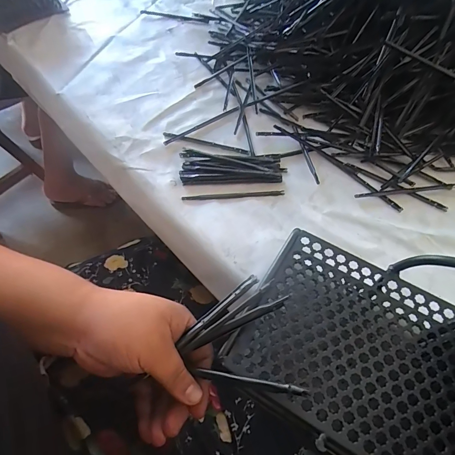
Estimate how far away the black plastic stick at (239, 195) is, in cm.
44.4
